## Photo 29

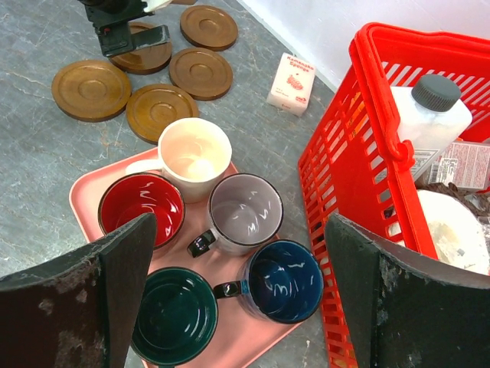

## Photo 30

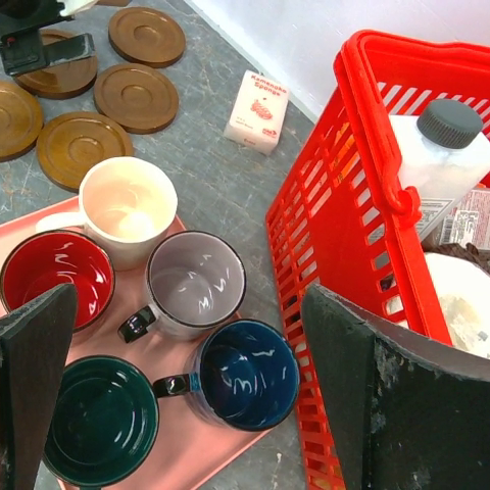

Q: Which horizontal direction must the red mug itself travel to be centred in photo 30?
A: right
